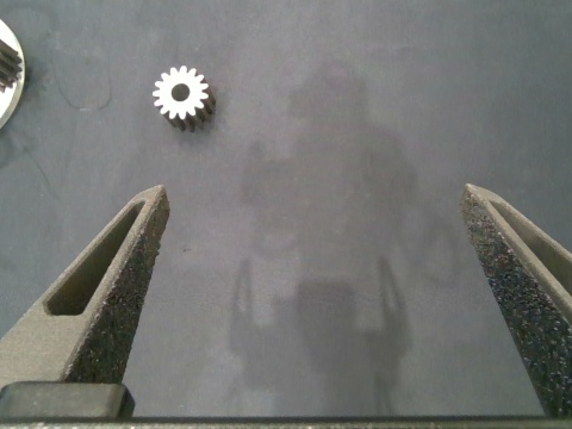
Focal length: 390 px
Input: How much is the width of the smaller gear at 184,95? I need it in mm. Leave out the unit.
Output: 48
